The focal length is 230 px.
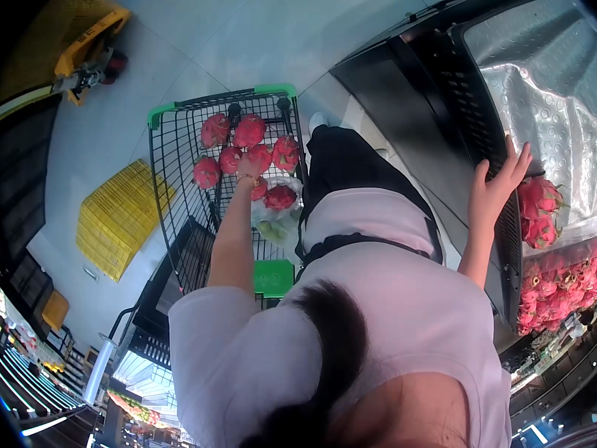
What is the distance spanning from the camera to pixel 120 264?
85.9 centimetres

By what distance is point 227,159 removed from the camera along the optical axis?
68.7 cm

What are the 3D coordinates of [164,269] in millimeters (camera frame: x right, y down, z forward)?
(-679, 221, 1002)

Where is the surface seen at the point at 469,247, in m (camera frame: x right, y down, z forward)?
(0.262, 0.033, 0.280)

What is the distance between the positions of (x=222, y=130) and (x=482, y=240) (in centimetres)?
70.0

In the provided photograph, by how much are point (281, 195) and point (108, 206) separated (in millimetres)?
823

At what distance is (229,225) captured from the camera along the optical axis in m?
0.409

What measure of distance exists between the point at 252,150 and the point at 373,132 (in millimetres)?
755

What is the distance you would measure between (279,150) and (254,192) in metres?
0.191

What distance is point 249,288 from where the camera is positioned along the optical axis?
31.6 cm

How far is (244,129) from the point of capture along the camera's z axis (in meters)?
0.621

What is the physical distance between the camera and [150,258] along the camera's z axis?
1627 millimetres

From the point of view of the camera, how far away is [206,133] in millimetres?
621

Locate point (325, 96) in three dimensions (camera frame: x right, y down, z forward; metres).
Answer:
(0.122, -0.632, 1.002)

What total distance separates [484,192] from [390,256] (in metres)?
0.181

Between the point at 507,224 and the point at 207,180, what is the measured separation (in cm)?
87.3

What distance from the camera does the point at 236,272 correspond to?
0.333m

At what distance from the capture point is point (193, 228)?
3.638ft
